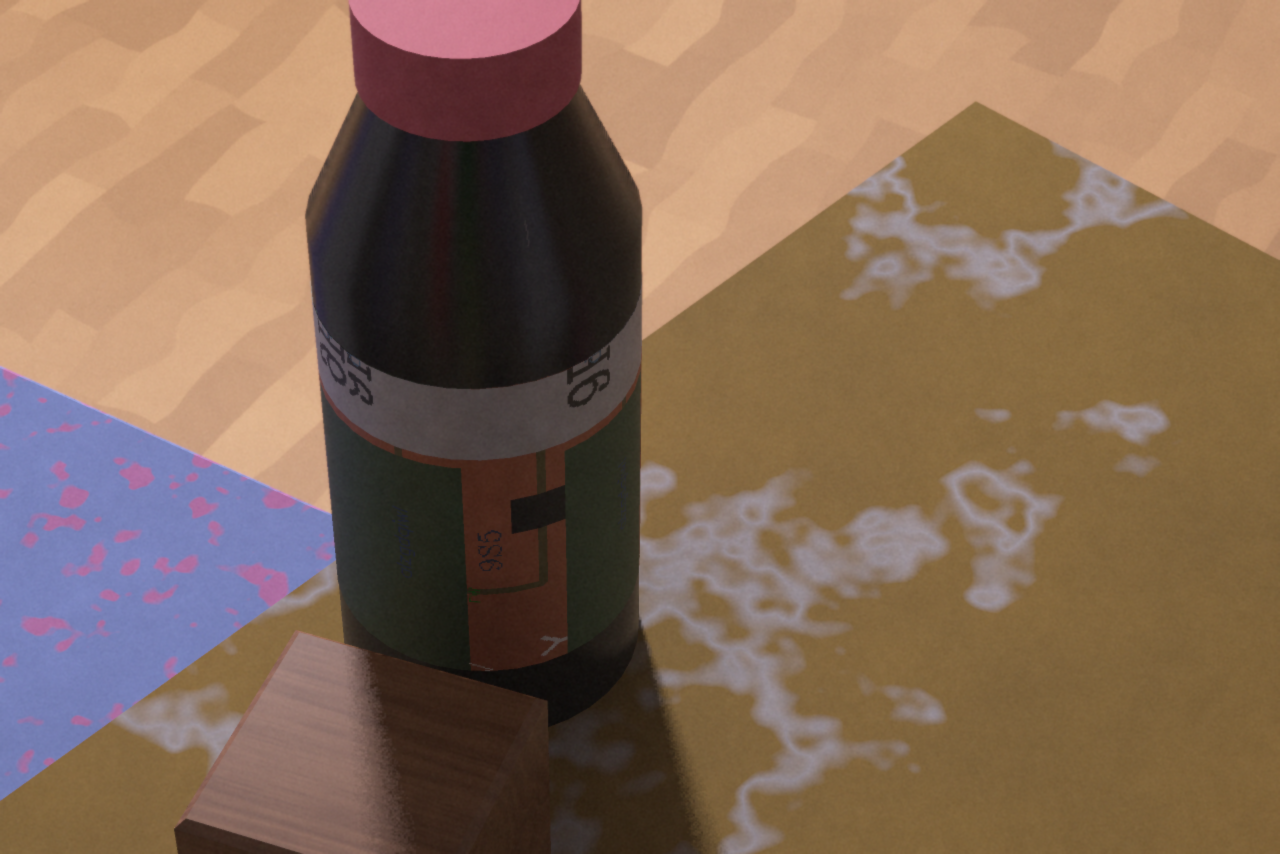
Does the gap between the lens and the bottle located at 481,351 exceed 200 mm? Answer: yes
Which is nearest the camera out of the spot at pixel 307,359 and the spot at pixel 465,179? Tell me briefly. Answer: The closer one is the spot at pixel 465,179.
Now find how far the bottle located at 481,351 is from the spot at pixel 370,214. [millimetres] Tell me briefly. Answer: The distance is about 23 mm.
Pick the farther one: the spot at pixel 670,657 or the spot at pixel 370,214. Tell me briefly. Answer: Looks like the spot at pixel 670,657.
